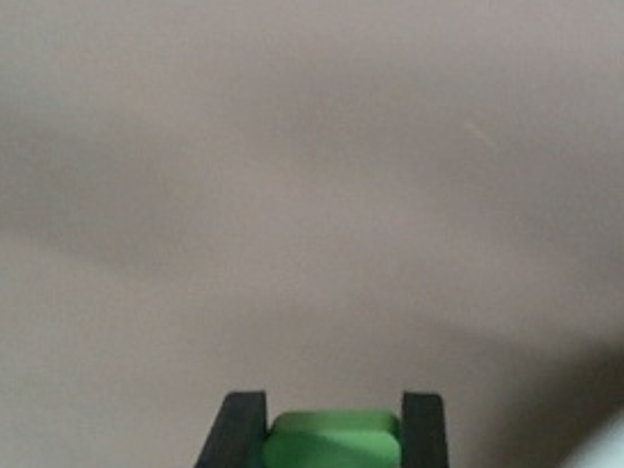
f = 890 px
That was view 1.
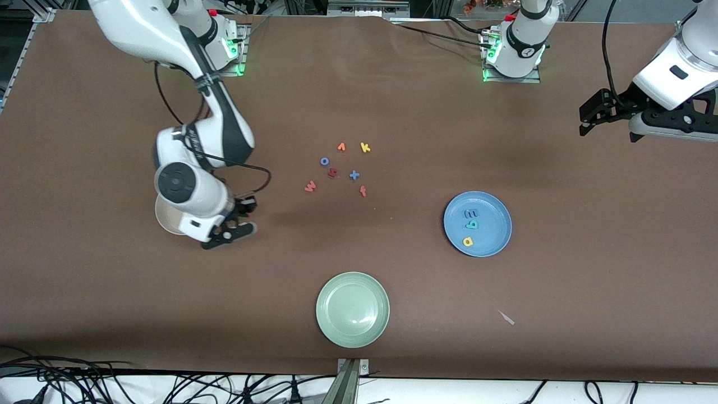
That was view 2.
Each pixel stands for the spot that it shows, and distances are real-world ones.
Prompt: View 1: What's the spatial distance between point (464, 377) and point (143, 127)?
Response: 12.0 cm

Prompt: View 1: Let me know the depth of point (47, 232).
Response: 27.0 cm

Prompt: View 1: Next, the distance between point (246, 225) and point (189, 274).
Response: 2.3 cm

